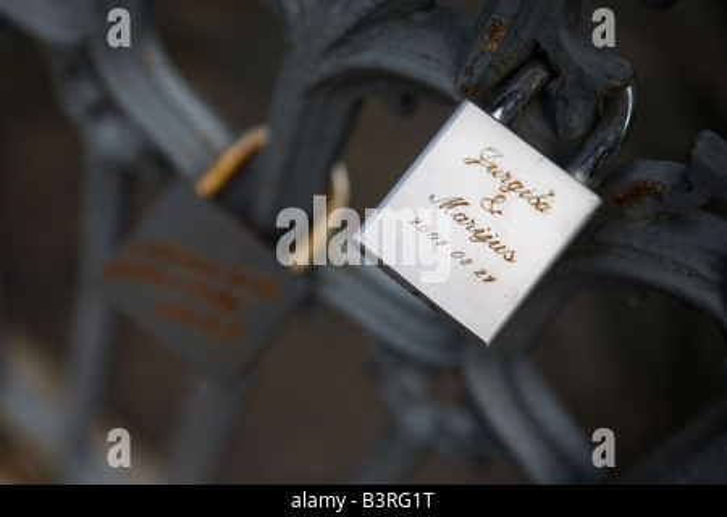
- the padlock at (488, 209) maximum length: 8 centimeters
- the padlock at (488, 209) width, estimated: 5 centimeters
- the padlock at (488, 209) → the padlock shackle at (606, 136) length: 4 centimeters
